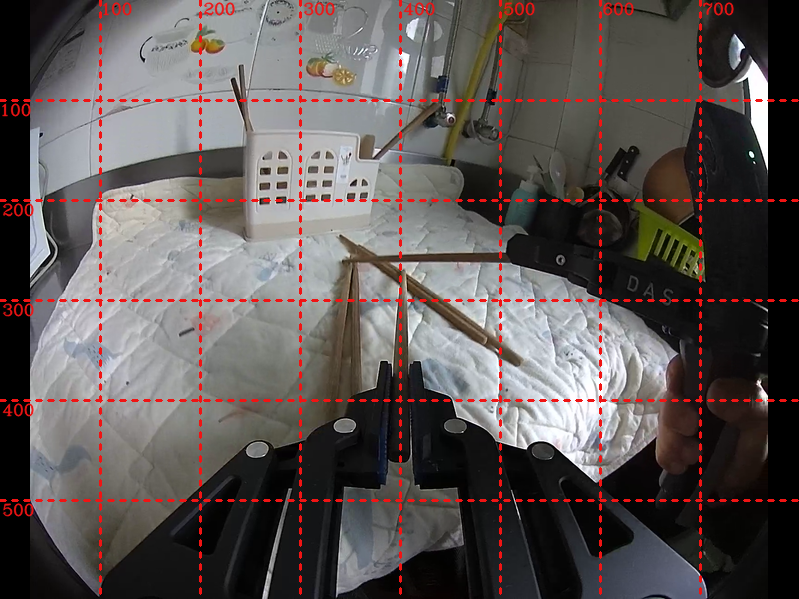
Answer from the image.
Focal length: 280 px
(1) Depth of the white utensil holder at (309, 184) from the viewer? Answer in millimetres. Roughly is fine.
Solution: roughly 331 mm
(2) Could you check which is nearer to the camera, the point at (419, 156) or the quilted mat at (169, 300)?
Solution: the quilted mat at (169, 300)
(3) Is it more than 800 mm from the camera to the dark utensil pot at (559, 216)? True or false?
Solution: false
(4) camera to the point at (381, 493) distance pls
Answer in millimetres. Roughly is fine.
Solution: roughly 119 mm
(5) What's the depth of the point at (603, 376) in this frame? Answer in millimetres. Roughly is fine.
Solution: roughly 229 mm
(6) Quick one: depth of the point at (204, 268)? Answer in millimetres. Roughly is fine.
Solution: roughly 255 mm
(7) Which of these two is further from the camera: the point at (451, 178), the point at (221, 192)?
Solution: the point at (451, 178)
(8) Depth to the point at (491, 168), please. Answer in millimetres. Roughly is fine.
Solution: roughly 682 mm
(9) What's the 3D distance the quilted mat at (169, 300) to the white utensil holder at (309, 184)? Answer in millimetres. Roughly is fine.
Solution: roughly 221 mm
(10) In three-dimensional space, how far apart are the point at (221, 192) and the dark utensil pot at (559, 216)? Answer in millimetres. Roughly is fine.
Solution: roughly 657 mm
